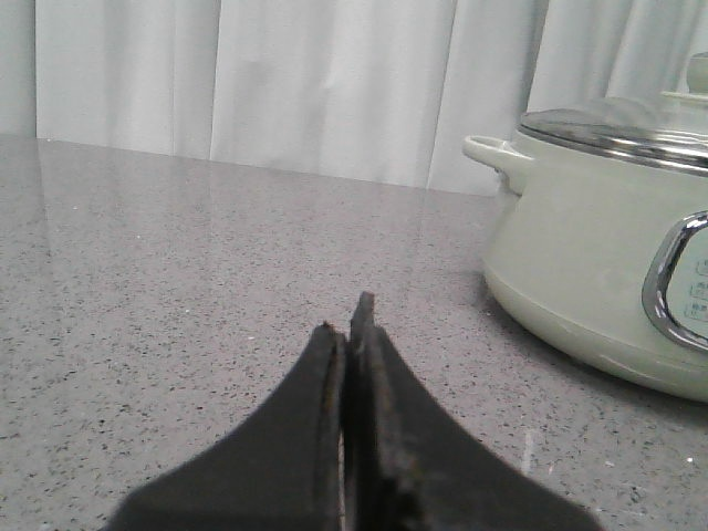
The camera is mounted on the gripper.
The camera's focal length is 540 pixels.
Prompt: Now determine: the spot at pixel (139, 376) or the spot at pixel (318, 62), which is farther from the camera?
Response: spot at pixel (318, 62)

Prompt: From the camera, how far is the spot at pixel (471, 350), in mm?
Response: 346

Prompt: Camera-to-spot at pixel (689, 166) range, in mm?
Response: 270

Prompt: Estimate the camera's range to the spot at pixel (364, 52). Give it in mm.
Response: 729

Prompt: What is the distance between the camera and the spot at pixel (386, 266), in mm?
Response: 471

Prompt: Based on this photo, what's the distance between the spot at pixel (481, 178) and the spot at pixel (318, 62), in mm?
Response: 279

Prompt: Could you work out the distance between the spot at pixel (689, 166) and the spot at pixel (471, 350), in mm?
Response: 159

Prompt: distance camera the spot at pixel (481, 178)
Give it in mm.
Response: 774

